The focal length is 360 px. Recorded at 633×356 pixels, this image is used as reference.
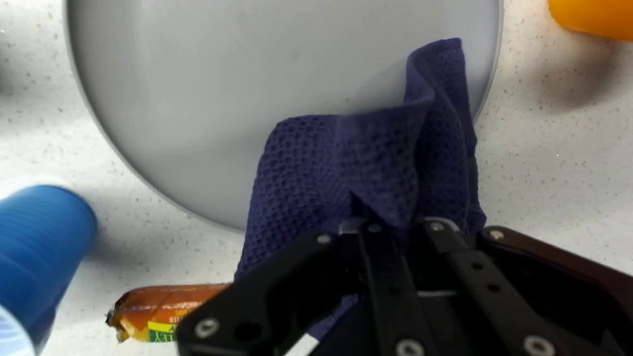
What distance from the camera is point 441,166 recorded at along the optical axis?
14.4 centimetres

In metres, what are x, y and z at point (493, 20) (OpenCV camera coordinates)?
(0.118, -0.107, 0.245)

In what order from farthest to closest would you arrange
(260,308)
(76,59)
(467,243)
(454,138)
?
(76,59) → (454,138) → (467,243) → (260,308)

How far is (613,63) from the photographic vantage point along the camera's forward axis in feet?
0.898

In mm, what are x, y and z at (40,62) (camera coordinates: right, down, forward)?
(-169, -70, 221)

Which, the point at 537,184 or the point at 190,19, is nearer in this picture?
the point at 190,19

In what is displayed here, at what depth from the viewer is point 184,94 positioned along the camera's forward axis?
0.779ft

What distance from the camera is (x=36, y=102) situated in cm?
23.0

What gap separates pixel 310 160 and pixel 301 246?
6.0 centimetres

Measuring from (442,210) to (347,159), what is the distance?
0.142ft

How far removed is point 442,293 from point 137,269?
261 millimetres

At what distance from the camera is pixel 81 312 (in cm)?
29.7

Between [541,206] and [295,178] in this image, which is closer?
[295,178]

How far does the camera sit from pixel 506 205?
1.033ft

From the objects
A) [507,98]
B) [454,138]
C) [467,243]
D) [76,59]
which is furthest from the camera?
[507,98]

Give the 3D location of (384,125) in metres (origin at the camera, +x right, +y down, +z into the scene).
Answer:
(0.023, -0.018, 0.127)

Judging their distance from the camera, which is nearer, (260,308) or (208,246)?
(260,308)

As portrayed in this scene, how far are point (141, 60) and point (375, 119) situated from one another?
0.560ft

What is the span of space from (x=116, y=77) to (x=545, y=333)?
0.246 metres

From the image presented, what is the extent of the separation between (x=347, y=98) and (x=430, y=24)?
7.3 cm

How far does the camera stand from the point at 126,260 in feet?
0.927

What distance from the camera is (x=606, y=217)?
1.111 ft

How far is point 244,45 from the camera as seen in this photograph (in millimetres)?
231
